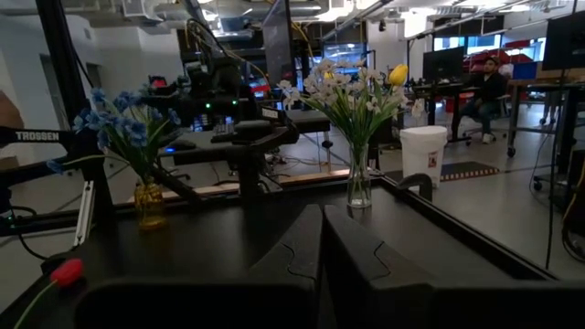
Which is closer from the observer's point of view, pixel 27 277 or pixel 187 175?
pixel 27 277

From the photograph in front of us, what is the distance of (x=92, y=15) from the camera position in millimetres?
4791

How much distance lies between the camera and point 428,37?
219.47 inches

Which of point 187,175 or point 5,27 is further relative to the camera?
point 5,27

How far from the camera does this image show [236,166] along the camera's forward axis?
2.561ft

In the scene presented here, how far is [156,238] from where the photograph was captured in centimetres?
60.4

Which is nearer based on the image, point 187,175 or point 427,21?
point 187,175

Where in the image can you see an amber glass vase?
(151, 206)

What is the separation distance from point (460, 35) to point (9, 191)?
669.4 centimetres

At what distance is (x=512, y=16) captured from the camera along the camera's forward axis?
211.83 inches

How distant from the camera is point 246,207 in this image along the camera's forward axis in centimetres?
73.1

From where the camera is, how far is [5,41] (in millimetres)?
4261

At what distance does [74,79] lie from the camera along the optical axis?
64.3 centimetres

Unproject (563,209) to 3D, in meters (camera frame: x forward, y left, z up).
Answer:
(2.200, -2.027, -0.341)

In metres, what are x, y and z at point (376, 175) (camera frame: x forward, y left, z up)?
(0.854, -0.236, -0.033)

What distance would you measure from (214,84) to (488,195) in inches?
113.57

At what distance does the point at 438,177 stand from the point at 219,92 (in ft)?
9.37

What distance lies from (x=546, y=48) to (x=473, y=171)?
135.8cm
